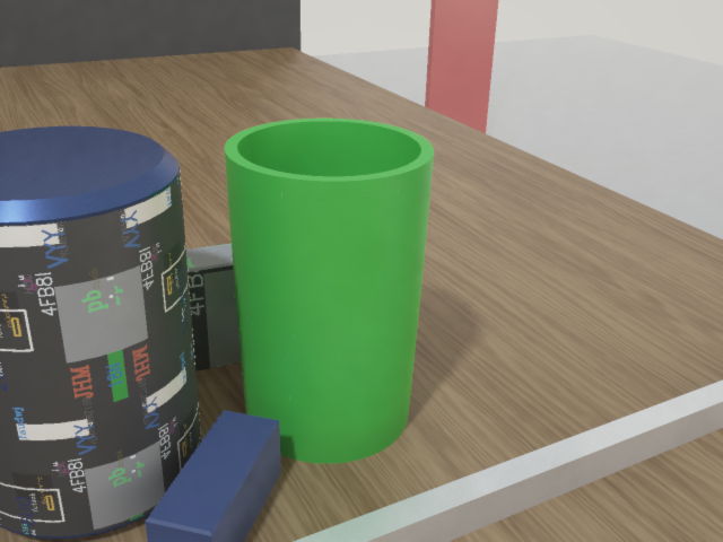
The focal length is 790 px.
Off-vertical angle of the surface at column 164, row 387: 0°
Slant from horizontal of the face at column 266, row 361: 88°
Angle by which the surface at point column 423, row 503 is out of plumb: 90°
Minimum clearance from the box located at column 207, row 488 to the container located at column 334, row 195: 0.8 cm
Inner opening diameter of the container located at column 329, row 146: 5.9 cm
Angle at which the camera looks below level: 26°
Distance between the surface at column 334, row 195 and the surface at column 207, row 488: 9.2 cm
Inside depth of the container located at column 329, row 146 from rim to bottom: 9.7 cm
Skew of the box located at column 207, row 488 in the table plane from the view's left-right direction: 75°
